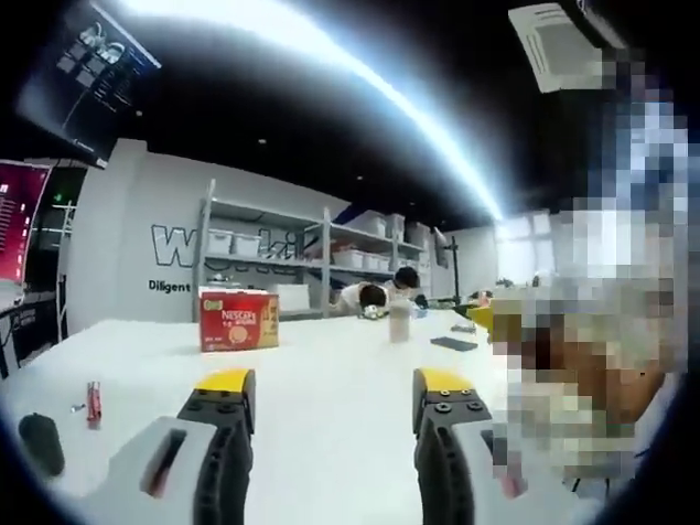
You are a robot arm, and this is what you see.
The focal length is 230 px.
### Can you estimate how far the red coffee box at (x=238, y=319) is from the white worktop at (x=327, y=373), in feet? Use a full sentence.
The white worktop at (x=327, y=373) and the red coffee box at (x=238, y=319) sit about 1.0 feet from each other.

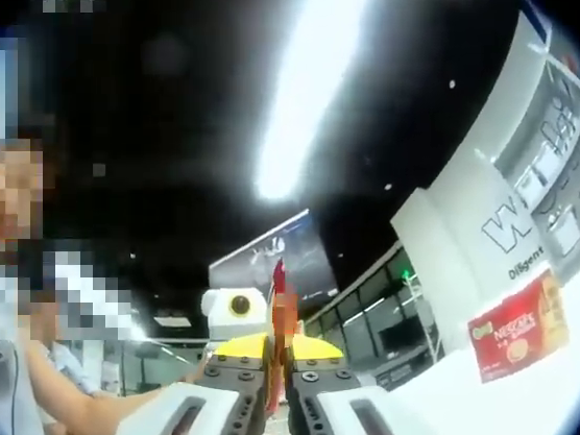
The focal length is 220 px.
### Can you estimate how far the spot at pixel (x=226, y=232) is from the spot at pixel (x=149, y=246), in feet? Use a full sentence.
The spot at pixel (x=149, y=246) and the spot at pixel (x=226, y=232) sit about 3.7 feet from each other.

